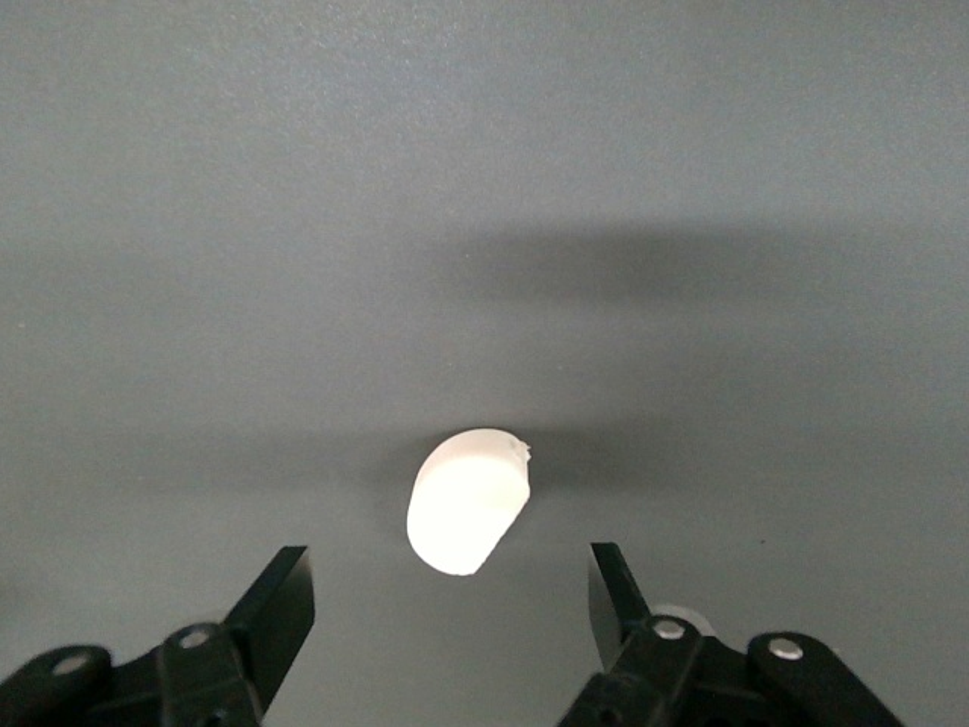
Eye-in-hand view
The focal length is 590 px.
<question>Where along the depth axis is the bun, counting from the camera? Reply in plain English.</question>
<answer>About 248 mm.</answer>
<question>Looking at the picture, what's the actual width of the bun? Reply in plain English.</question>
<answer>Maybe 47 mm.</answer>
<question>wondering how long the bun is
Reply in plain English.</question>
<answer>It's 67 mm long.</answer>
